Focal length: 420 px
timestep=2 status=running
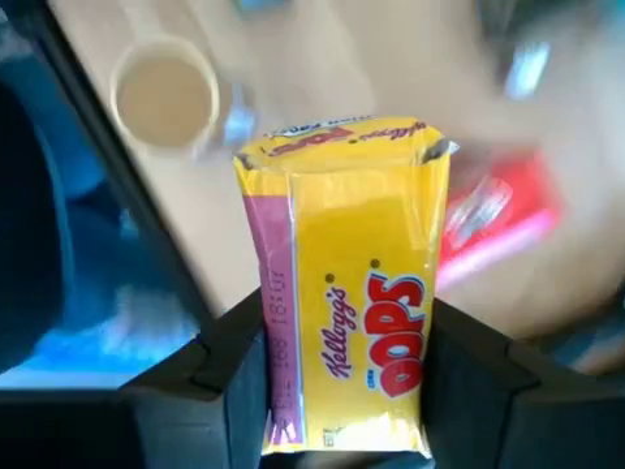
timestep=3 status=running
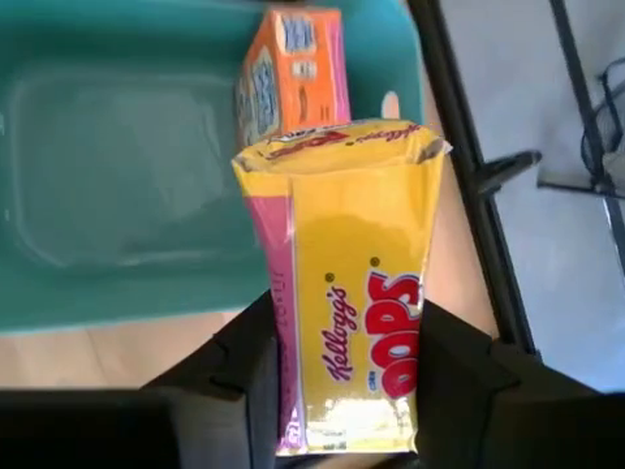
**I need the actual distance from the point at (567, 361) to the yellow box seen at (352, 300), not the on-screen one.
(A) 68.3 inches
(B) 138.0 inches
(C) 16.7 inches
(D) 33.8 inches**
A

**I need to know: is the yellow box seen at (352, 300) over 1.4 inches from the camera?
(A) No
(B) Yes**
B

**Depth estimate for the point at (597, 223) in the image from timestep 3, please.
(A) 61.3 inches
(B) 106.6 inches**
A

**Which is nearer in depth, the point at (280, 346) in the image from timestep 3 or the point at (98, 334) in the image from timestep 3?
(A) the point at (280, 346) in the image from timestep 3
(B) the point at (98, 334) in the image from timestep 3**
A

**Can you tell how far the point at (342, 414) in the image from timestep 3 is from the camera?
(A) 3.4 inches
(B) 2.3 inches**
A

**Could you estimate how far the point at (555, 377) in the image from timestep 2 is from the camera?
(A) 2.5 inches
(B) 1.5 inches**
A

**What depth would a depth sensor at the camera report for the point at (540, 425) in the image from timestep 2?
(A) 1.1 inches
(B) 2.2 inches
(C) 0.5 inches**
B

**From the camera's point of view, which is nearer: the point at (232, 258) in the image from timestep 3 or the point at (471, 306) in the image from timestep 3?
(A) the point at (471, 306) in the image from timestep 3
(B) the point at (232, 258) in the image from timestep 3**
B

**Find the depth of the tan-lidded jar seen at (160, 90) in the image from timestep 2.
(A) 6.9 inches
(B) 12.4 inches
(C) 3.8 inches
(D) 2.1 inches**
B

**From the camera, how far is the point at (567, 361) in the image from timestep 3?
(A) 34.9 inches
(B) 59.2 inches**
B

